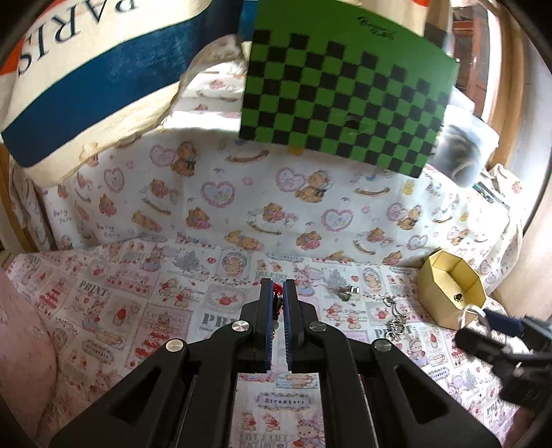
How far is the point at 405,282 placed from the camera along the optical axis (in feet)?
0.82

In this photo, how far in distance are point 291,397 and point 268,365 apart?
11.0 cm

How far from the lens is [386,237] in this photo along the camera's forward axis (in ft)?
0.80

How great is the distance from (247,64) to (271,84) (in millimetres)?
25

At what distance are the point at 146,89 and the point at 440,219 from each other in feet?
1.22

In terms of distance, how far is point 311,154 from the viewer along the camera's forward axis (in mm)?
183

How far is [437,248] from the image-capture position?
0.839ft

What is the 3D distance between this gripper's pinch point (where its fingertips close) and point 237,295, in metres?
0.09

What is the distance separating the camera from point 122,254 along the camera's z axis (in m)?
0.22

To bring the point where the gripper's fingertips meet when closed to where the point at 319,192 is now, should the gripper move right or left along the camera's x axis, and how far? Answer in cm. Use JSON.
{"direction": "right", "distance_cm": 4.6}

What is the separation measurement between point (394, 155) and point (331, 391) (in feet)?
0.59

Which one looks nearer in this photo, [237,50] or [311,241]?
[237,50]

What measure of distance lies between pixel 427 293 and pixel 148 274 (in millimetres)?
344

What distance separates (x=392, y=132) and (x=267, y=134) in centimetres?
10.5

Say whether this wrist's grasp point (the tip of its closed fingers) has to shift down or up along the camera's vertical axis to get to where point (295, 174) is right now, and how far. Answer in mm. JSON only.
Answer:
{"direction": "up", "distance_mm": 88}

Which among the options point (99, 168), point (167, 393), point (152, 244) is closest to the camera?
point (167, 393)

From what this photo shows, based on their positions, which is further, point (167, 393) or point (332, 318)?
point (332, 318)

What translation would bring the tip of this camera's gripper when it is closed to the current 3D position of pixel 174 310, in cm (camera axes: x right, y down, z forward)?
(-9.5, 4.1, 4.5)

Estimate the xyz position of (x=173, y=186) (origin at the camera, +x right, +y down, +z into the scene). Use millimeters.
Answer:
(-109, -47, 205)

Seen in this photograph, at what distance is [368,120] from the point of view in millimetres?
139

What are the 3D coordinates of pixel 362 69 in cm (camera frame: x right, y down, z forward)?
(6.4, -11.7, 11.1)

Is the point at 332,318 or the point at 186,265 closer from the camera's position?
the point at 332,318

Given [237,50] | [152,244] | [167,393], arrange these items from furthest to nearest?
[152,244], [237,50], [167,393]

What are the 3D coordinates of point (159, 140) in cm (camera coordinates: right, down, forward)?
(-11.3, -8.8, 17.2)

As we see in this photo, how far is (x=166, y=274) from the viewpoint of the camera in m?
0.21

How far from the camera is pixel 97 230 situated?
0.23m

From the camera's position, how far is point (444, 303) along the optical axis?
19.0cm
